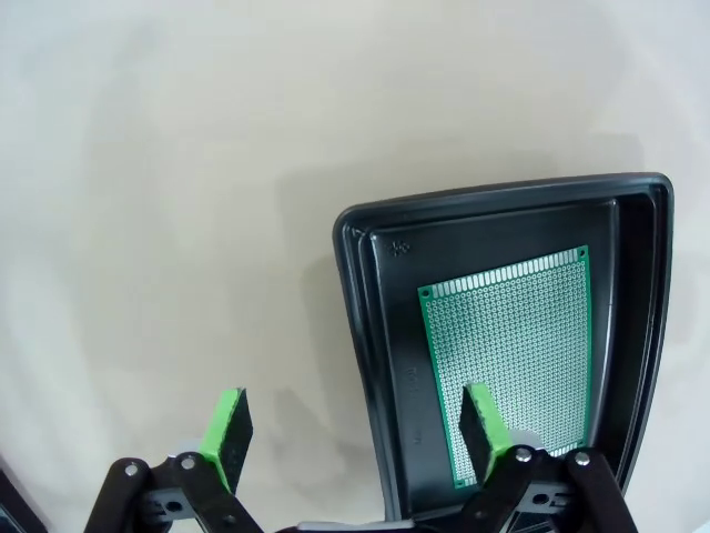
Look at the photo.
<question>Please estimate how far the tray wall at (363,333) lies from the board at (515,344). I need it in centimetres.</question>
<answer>From the tray wall at (363,333) to the board at (515,344) it is 7.9 cm.</answer>
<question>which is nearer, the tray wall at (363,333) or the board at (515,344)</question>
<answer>Comparing how far the tray wall at (363,333) and the board at (515,344) are from the camera, the nearer is the tray wall.</answer>
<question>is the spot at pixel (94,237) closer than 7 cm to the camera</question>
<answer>nope</answer>
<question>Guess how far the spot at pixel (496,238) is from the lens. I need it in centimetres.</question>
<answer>The distance from the camera to the spot at pixel (496,238) is 15.6 cm.</answer>
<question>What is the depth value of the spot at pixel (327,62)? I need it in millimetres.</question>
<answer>In this image, the depth of the spot at pixel (327,62) is roughly 138 mm.</answer>
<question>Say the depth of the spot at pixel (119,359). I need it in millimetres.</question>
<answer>The z-distance from the camera to the spot at pixel (119,359) is 170 mm.</answer>
